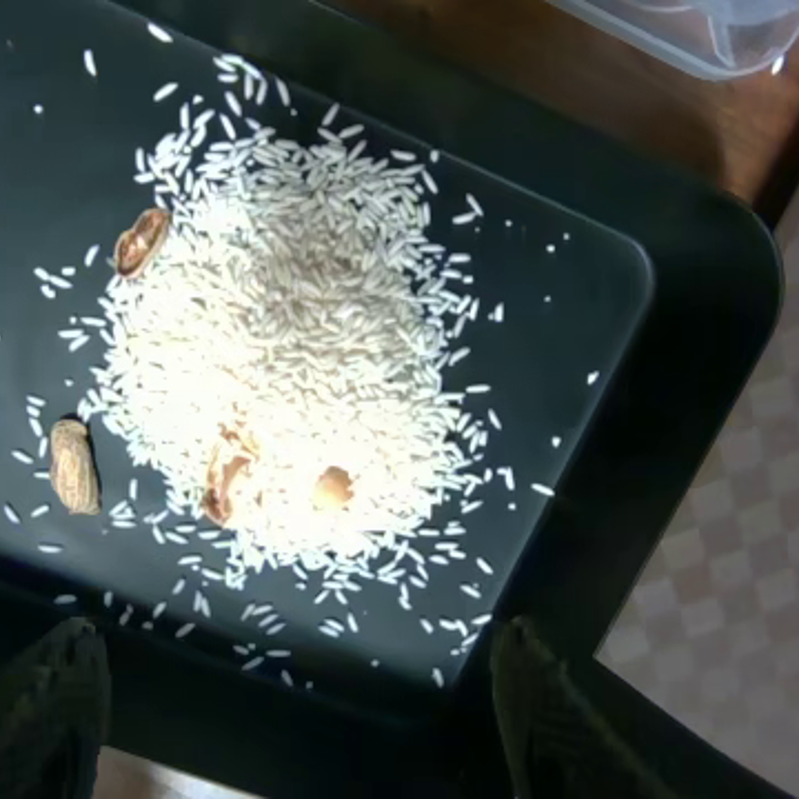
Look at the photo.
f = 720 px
### vertical offset, wrist-cam image, gripper line to the black tray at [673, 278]
(Unit: cm) Use a full sentence.
In the end effector frame, the vertical misalignment between the approach axis and the black tray is 1.5 centimeters up.

### The black tray — how far ahead of the fingertips along the approach axis in cm? Use a full sentence.
The approach depth from the fingertips to the black tray is about 12.3 centimeters.

### quick check: the black tray left or right of the tool tip
Use a full sentence.
The lateral correction needed for the black tray is to the right.

